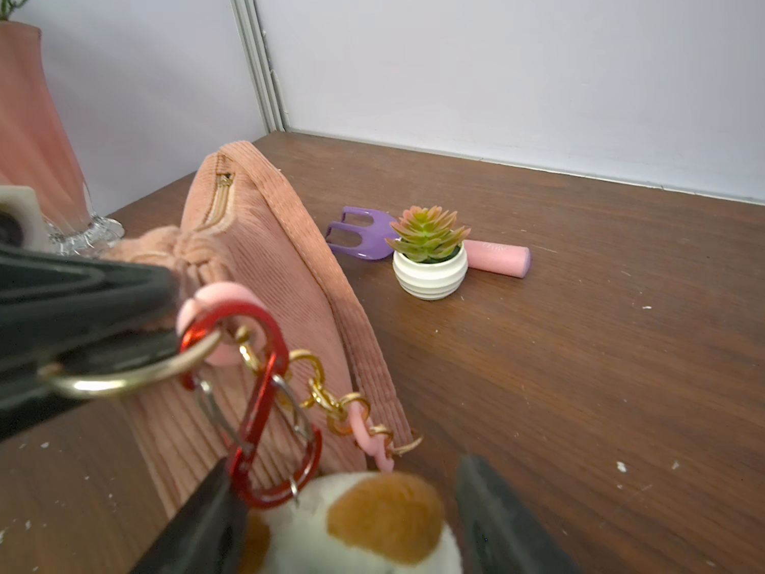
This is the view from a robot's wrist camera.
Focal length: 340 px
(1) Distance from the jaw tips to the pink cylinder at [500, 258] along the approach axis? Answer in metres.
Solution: 0.223 metres.
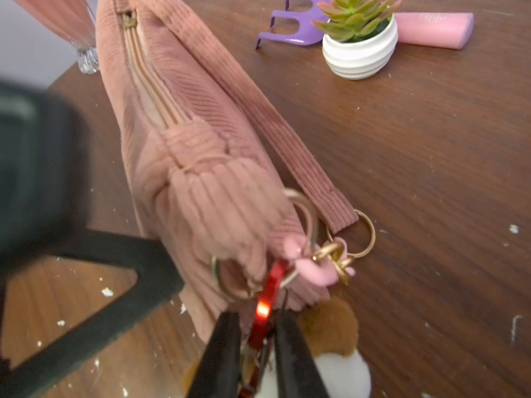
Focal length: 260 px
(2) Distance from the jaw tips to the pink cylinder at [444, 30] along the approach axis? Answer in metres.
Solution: 0.196 metres.
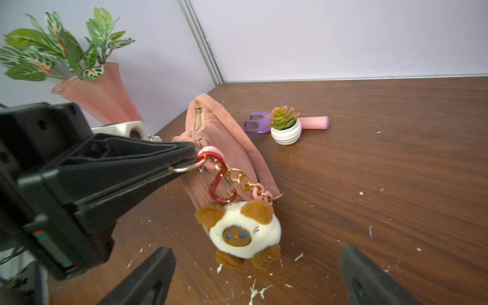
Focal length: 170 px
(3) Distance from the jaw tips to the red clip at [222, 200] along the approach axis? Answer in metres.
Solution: 0.059 metres.
